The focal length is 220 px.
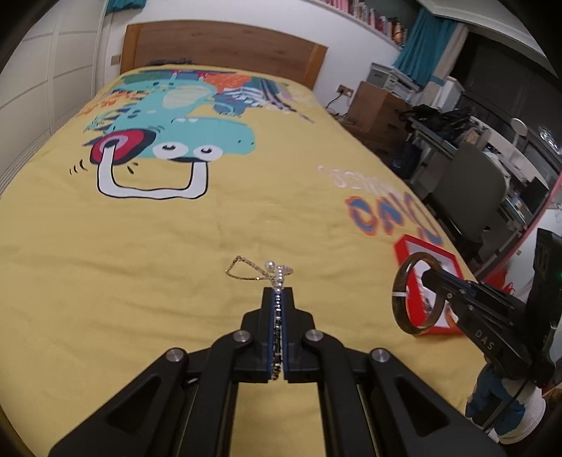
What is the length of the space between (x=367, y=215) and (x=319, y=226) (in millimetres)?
149

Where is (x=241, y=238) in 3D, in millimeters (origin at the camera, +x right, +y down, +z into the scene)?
(-54, 1, 314)

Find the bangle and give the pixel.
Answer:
(400, 298)

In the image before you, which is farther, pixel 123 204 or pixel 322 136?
pixel 322 136

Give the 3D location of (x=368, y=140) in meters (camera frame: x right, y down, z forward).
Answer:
(0.775, -0.825, 1.597)

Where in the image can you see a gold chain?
(242, 270)

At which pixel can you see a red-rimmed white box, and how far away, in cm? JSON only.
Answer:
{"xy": [446, 256], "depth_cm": 41.5}

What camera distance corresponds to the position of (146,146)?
40.4cm

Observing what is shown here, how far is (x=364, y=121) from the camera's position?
1568 mm

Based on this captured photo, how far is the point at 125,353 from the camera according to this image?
0.17 m

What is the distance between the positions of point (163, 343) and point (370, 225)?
425mm

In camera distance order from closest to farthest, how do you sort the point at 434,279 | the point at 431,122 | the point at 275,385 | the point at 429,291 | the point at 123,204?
1. the point at 434,279
2. the point at 275,385
3. the point at 123,204
4. the point at 429,291
5. the point at 431,122

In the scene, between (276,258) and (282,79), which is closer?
(276,258)

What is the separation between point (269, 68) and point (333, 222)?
1.52m

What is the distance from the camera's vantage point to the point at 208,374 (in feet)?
0.17

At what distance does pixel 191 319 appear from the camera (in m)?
0.22

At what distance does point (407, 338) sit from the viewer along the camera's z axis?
27.1 centimetres

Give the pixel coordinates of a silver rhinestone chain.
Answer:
[279,277]

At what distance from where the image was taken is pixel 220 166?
41.3 cm

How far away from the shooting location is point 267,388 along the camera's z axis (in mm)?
191

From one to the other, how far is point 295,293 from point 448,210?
45.93 inches
